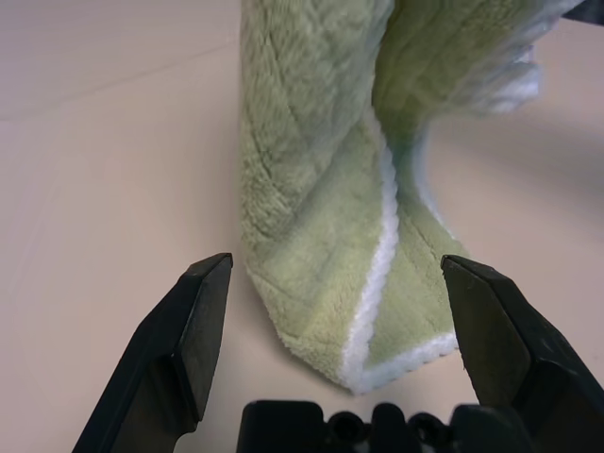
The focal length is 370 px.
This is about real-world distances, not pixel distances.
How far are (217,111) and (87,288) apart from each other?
20.9 centimetres

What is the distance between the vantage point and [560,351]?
73mm

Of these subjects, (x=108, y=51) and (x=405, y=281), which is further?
(x=108, y=51)

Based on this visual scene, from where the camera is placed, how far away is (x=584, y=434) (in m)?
0.065

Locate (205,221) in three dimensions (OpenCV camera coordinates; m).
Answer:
(-0.064, -0.005, 0.249)

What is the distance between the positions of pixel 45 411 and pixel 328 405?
125 mm

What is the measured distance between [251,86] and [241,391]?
0.128 meters

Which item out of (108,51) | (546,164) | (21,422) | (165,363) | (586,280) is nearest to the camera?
(165,363)

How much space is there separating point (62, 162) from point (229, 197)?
144 mm

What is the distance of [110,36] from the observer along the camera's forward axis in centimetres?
49.7

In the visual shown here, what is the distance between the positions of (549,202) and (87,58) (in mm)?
506

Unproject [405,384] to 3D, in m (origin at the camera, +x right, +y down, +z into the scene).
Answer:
(0.049, 0.073, 0.174)

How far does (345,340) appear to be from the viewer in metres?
0.171

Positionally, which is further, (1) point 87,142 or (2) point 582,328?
(1) point 87,142

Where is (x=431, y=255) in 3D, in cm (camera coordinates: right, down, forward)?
(7.7, 1.6, 21.7)

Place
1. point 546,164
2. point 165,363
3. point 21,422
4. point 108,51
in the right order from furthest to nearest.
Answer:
1. point 108,51
2. point 546,164
3. point 21,422
4. point 165,363

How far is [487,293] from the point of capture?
92mm

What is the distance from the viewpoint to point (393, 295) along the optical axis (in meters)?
0.198

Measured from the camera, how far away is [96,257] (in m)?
0.226

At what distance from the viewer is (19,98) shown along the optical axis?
36.7 cm

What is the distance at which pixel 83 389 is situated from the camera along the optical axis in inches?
6.70

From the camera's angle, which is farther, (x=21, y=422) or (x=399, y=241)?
(x=399, y=241)

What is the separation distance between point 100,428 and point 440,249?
0.647 ft
